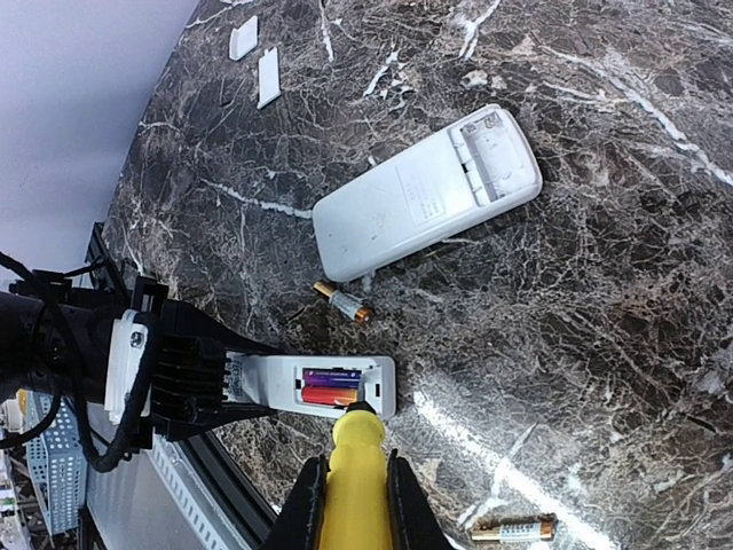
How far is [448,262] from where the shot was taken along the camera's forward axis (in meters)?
0.204

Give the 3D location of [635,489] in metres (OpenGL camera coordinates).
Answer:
(0.131, -0.100, -0.132)

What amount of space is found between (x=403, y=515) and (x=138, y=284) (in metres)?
0.197

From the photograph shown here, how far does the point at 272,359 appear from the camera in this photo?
24.5cm

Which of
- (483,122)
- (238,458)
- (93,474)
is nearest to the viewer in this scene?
(483,122)

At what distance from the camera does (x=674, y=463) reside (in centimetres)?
12.4

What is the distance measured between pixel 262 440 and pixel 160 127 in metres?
0.406

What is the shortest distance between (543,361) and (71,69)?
2.139 feet

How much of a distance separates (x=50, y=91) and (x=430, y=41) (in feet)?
1.761

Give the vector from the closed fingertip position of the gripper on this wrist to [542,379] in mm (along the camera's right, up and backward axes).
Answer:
(89, 2, -75)

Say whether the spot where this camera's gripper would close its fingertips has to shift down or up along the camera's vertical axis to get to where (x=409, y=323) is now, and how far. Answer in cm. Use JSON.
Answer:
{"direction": "up", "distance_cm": 2.5}

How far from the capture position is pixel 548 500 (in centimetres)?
15.7

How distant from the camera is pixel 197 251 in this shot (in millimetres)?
349

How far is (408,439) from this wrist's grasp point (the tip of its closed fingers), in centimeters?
12.3

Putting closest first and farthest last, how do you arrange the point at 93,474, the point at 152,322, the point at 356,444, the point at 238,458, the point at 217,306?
the point at 356,444 < the point at 152,322 < the point at 238,458 < the point at 217,306 < the point at 93,474

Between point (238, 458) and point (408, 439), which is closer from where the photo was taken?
point (408, 439)

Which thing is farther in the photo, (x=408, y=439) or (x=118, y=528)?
(x=118, y=528)

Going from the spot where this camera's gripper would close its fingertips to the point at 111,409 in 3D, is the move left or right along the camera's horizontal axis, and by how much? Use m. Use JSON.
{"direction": "left", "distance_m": 0.114}

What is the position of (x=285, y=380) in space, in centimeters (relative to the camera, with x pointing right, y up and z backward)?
(-4.4, -6.6, -23.6)

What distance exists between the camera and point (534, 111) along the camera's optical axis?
182 millimetres

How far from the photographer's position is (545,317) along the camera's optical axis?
0.171m

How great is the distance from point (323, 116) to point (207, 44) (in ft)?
0.891

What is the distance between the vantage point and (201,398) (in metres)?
0.137

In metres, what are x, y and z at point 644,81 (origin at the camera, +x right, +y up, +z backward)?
(0.147, 0.099, -0.146)

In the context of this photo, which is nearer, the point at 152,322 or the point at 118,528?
the point at 152,322

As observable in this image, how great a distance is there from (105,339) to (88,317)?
0.019 meters

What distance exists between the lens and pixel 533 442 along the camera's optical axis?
0.546 feet
